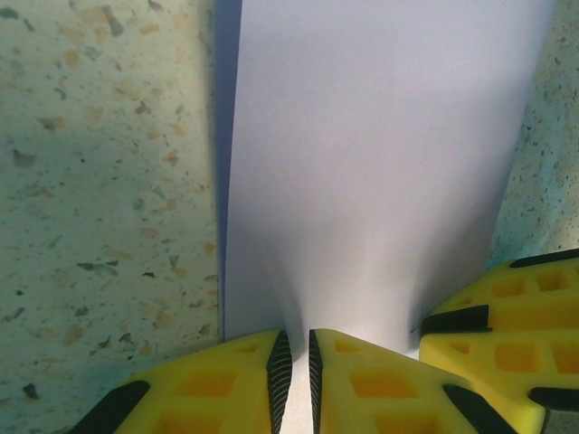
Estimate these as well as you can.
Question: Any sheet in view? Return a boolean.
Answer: true

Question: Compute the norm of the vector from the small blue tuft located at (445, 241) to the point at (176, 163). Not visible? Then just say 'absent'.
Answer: absent

